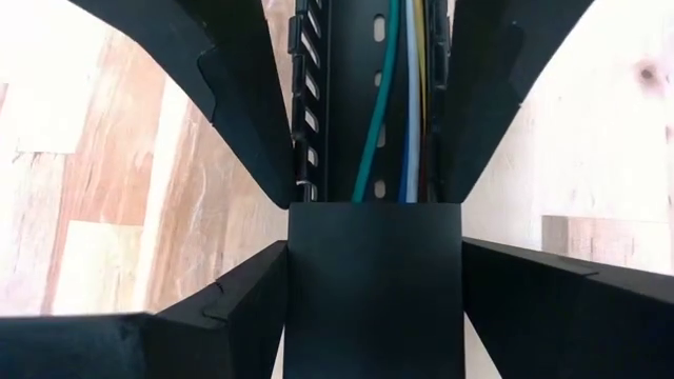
**Question:** depth from camera for the point at (563, 276)
Say it as you would aloud.
**Answer:** six centimetres

**Question:** hey which is further back, the point at (98, 279) or the point at (358, 125)
**Answer:** the point at (98, 279)

**Question:** distance camera the point at (255, 22)
Say it as you would aloud.
**Answer:** eight centimetres

**Question:** Given the point at (92, 26) and the point at (260, 261), return the one closer to the camera.
**Answer:** the point at (260, 261)

**Question:** Depth of the point at (544, 146) from the viewer? Say it as you would aloud.
**Answer:** thirteen centimetres

**Question:** Estimate the distance that separates the point at (544, 146) and the point at (563, 276). Say it as you would aloud.
**Answer:** nine centimetres

